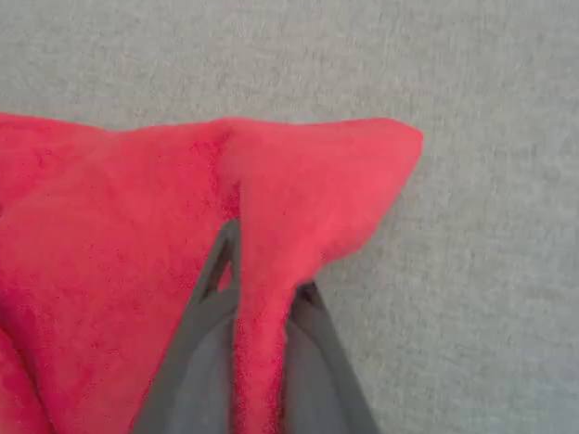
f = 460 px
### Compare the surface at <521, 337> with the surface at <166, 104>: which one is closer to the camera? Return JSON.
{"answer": "surface at <521, 337>"}

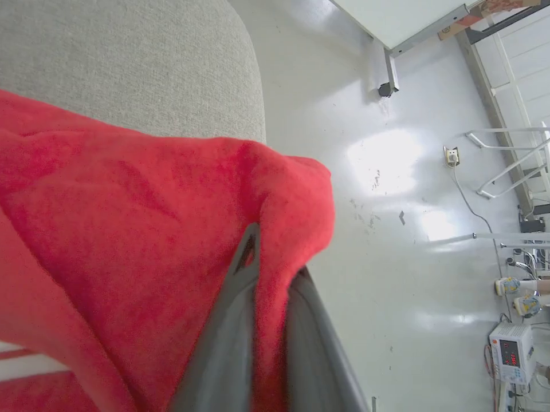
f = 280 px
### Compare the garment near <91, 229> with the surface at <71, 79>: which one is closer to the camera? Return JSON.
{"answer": "garment near <91, 229>"}

